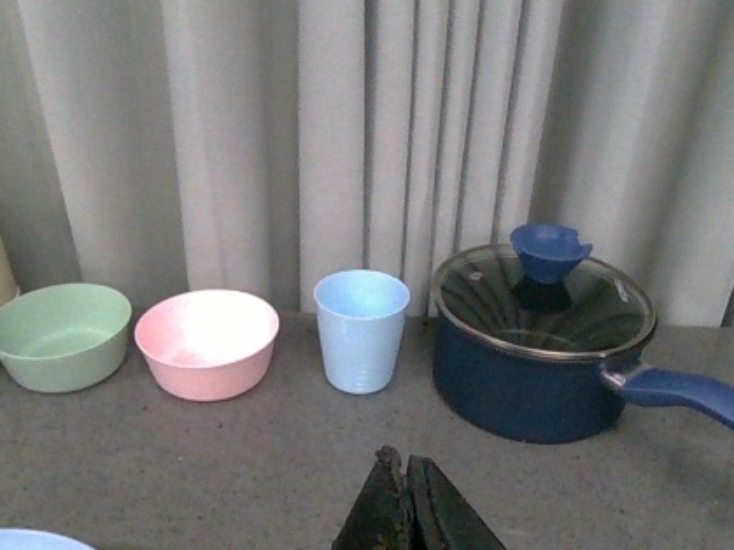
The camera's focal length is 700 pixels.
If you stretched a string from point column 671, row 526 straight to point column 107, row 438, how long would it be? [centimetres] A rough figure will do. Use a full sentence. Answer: The distance from point column 671, row 526 to point column 107, row 438 is 40 centimetres.
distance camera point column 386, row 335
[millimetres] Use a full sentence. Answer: Seen from the camera, point column 386, row 335 lies at a depth of 536 millimetres.
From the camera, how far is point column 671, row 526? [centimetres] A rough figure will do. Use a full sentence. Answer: The estimated depth of point column 671, row 526 from the camera is 46 centimetres.
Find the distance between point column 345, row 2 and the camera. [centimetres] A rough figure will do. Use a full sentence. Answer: The depth of point column 345, row 2 is 52 centimetres.
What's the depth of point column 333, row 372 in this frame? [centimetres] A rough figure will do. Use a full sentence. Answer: Seen from the camera, point column 333, row 372 lies at a depth of 56 centimetres.
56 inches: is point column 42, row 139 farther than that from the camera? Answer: No
